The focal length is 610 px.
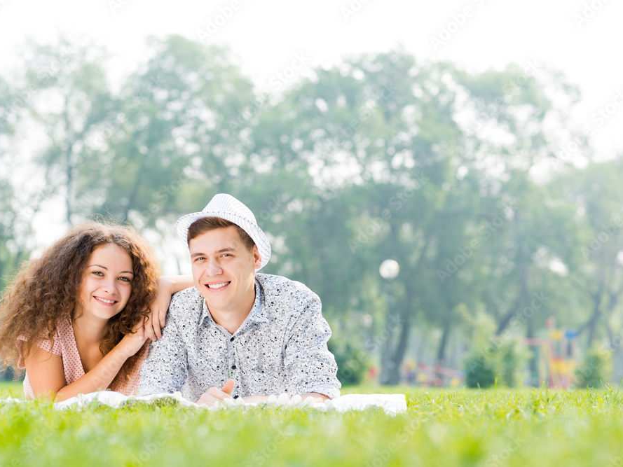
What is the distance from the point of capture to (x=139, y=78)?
27906 mm

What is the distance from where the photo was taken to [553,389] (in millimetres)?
5219

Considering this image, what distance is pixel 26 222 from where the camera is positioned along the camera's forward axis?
25.7 m

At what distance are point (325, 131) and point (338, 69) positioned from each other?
146 inches

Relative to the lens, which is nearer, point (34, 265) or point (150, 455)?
point (150, 455)

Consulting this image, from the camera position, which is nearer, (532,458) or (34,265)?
(532,458)

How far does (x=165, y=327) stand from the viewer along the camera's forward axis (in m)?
4.55

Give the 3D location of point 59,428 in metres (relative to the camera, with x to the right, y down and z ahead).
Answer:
(-1.04, 0.81, 2.52)

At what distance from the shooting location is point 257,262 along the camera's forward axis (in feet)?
14.8

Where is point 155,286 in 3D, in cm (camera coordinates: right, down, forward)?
(-122, 42, 478)

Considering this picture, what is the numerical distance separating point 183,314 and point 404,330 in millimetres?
25465

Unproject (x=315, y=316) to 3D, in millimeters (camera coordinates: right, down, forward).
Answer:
(25, 602, 4445)

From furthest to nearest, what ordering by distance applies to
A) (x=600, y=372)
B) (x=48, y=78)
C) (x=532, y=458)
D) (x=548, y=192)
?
(x=548, y=192) → (x=48, y=78) → (x=600, y=372) → (x=532, y=458)

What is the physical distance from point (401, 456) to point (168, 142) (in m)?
26.3

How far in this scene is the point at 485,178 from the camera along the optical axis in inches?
1202

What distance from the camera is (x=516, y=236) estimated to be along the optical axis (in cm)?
3056

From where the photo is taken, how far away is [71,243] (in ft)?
15.4

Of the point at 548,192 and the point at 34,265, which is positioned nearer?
the point at 34,265

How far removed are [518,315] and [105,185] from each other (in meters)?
20.8

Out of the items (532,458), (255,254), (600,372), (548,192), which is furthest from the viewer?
(548,192)

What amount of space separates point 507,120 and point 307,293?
98.0 feet

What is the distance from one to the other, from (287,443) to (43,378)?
307 cm

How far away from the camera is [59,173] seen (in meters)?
26.7
